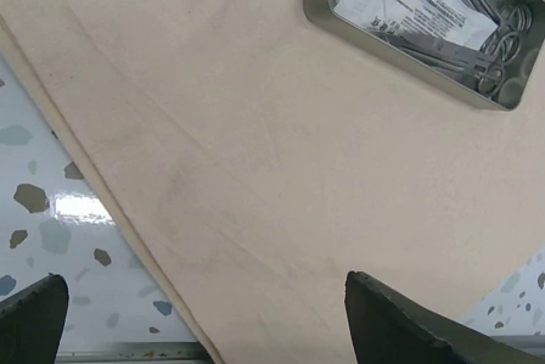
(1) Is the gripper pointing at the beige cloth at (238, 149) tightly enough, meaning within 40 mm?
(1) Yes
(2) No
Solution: (2) No
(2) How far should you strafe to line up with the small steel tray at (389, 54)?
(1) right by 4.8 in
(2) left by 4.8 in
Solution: (1) right by 4.8 in
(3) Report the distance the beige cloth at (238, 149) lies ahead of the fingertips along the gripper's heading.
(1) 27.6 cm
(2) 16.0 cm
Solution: (2) 16.0 cm
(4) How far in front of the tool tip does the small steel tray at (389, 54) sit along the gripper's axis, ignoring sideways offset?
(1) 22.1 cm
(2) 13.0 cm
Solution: (1) 22.1 cm
